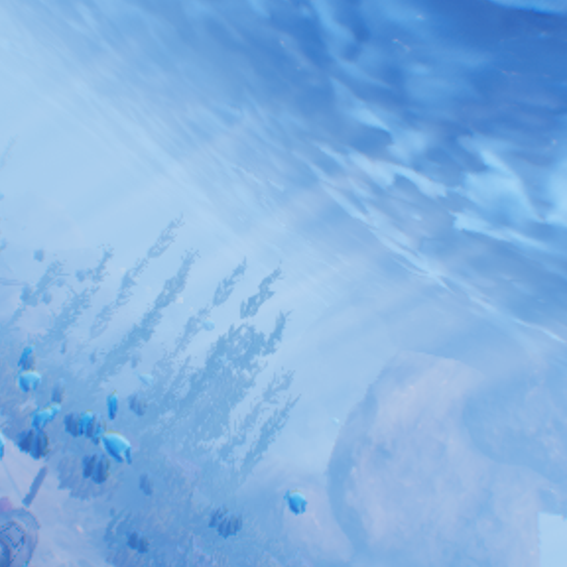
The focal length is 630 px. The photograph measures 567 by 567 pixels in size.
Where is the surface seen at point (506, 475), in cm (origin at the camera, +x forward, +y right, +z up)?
(2552, 885, -772)

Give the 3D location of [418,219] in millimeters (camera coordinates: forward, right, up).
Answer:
(21256, 4389, 2071)

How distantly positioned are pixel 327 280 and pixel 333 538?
2465 centimetres

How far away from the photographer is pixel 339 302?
43.6 metres

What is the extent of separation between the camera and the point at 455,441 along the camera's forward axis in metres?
25.5

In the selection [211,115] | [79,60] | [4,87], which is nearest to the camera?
[211,115]

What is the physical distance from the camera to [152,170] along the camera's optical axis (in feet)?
180

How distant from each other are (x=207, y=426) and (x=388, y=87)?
13.3 metres

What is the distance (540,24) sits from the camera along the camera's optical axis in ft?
32.6

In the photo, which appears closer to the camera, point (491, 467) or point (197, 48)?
point (197, 48)

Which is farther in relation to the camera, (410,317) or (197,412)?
(410,317)

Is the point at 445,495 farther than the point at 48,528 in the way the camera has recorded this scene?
Yes

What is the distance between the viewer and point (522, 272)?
764 inches

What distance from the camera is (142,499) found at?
60.4 feet

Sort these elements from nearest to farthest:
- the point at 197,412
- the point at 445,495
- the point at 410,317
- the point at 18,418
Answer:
1. the point at 18,418
2. the point at 197,412
3. the point at 445,495
4. the point at 410,317

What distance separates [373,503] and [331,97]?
14.7 m

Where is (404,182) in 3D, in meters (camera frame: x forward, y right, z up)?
(19.10, 3.53, 2.97)

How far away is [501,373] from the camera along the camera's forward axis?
1054 inches

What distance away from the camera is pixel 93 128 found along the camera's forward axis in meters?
56.4

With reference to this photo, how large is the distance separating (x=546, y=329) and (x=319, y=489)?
9954mm

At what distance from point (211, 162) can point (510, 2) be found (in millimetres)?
26384

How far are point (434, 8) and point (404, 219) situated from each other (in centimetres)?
1138

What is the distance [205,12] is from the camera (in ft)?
57.6
